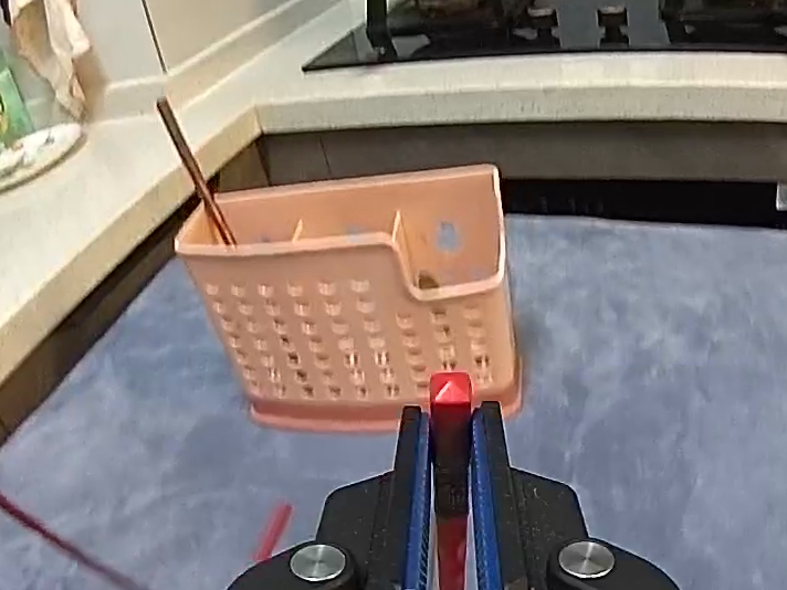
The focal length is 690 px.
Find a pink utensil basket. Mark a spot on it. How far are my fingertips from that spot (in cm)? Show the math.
Where the fingertips would meet: pixel (458, 448), depth ≈ 12.9 cm
Pink utensil basket: pixel (347, 292), depth ≈ 37.2 cm
Forward = object depth - fingertip depth = 37.2 - 12.9 = 24.3 cm
Right of the fingertips ≈ -5.9 cm
Down from the fingertips ≈ -1.9 cm
Distance = √(forward² + right² + down²) = √(24.3² + (-5.9)² + (-1.9)²) = 25.1 cm
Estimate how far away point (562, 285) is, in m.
0.532
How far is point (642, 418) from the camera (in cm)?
40.7
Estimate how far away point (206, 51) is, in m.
0.954
